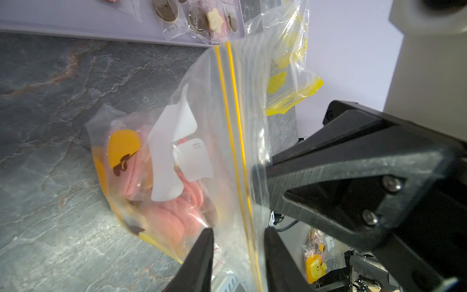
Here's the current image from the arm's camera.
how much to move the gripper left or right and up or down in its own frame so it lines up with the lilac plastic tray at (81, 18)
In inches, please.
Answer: Left 5.7 in, then up 4.6 in.
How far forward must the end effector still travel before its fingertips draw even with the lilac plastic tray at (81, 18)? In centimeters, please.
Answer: 12.6 cm.
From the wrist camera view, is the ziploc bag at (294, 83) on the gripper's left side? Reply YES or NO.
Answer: NO.
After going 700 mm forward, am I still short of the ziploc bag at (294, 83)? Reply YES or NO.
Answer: NO.
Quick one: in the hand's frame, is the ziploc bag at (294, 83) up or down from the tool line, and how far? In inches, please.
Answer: Up 1.4 in.
